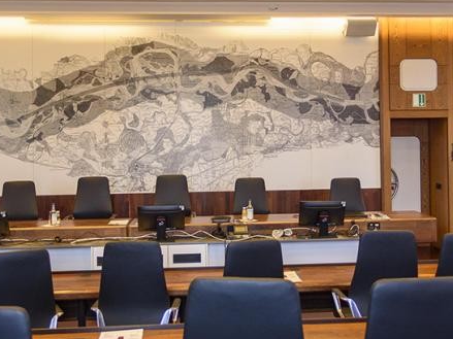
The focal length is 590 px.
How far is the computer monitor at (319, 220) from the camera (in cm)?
498.4
